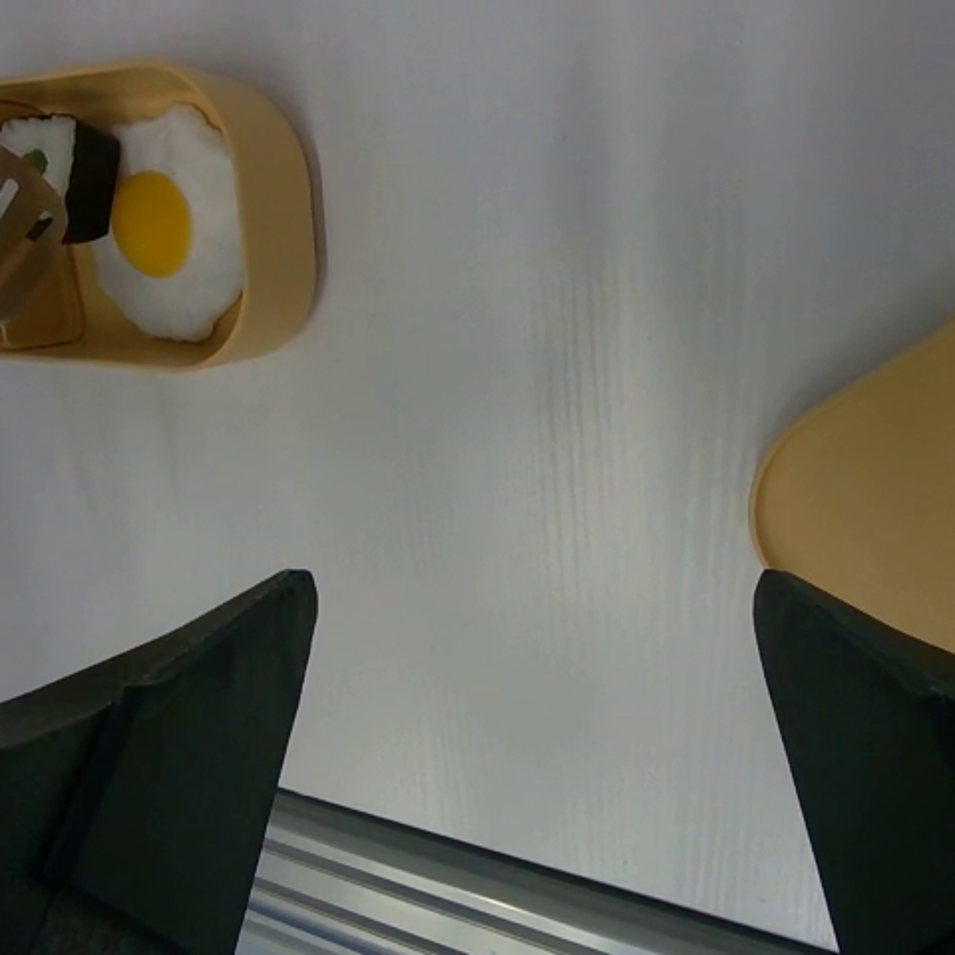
### What's the distance from the claw tips to the rice roll @ (x=76, y=158)?
265 mm

### Along the tool's pointing axis, how far past the tip is the fried egg?
183 mm

### Is the fried egg to the gripper's left or to its right?
left

